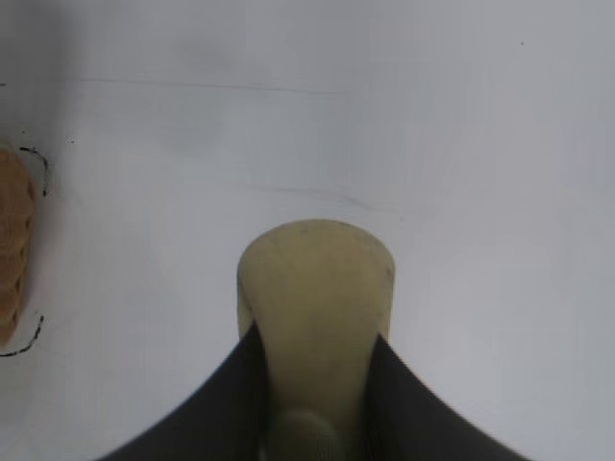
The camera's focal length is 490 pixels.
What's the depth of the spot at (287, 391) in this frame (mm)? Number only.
96
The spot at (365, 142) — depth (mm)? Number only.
340
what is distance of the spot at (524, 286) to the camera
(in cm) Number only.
34.5
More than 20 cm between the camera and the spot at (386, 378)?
no
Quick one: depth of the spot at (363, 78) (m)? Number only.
0.340
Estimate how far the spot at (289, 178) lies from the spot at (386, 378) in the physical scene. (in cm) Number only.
25.9
